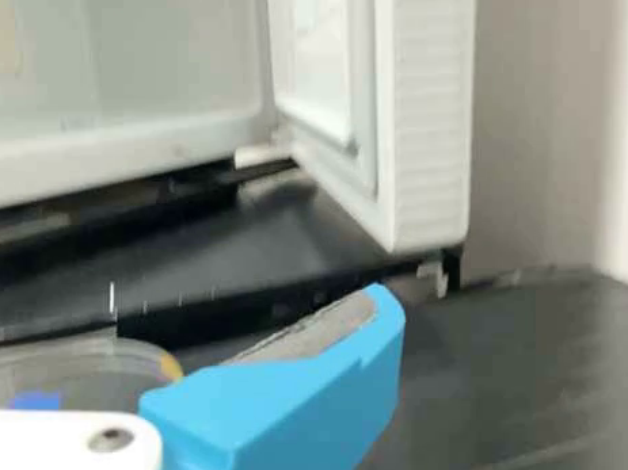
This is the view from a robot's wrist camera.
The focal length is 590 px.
> Would you say the point at [255, 77] is behind the point at [583, 348], depth-wise, from the camera's view?
Yep
> Tell me the distance from the viewpoint to the point at [383, 457].
About 7 inches
> Estimate how far from the lens the point at [554, 402] is.
About 8 inches
> what is distance between the point at [554, 402] and the point at [59, 362]
About 7 inches
> what depth is the point at [590, 378] at
About 8 inches
